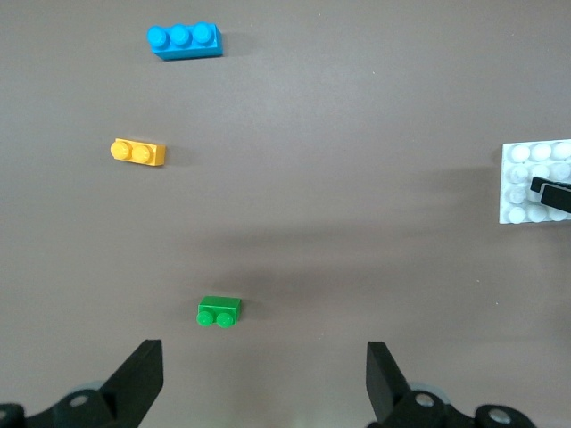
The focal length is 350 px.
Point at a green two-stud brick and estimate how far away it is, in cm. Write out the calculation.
Pixel: (217, 309)
Opposite edges: (198, 310), (239, 313)
Span in the image = sqrt((239 - 198)^2 + (313 - 310)^2) = 41 px
Physical span ≈ 6.6 cm
Depth = focal length * physical span / span in the image = 350 * 6.6 / 41 = 56.3 cm
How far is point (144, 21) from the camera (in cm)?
51.3
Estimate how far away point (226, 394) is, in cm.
62.8
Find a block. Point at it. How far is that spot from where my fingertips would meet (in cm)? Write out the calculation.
Where the fingertips would meet: pixel (266, 348), depth ≈ 16.4 cm
Block: pixel (199, 40), depth ≈ 47.0 cm
Forward = object depth - fingertip depth = 47.0 - 16.4 = 30.6 cm
Right of the fingertips ≈ -11.1 cm
Down from the fingertips ≈ -30.5 cm
Distance = sqrt(forward^2 + right^2 + down^2) = sqrt(30.6^2 + (-11.1)^2 + (-30.5)^2) = 44.6 cm
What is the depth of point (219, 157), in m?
0.55
